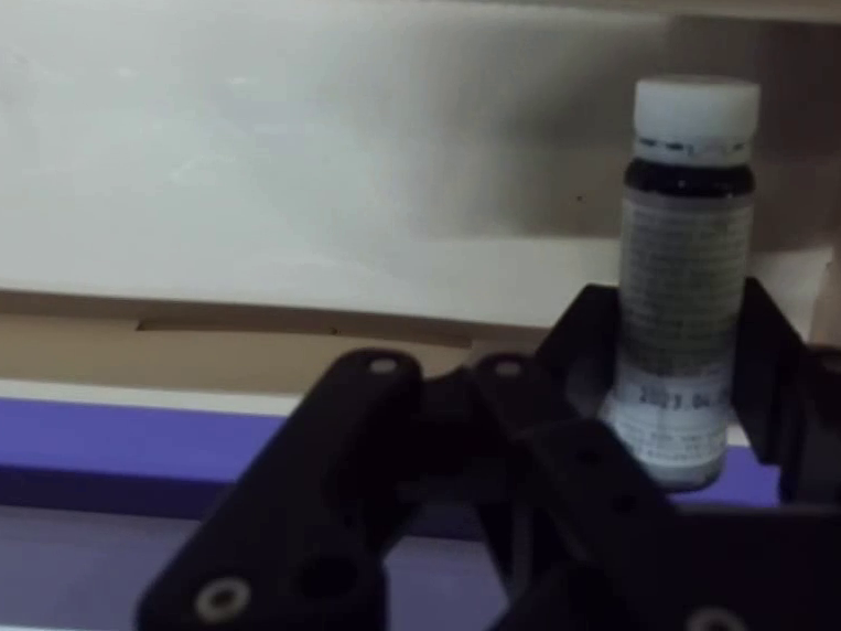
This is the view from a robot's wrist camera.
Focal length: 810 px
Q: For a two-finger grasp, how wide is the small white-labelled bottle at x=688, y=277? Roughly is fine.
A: My estimate is 2 centimetres.
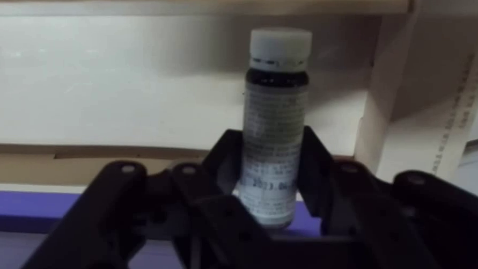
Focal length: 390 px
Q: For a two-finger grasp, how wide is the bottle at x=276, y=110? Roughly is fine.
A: My estimate is 2 centimetres.
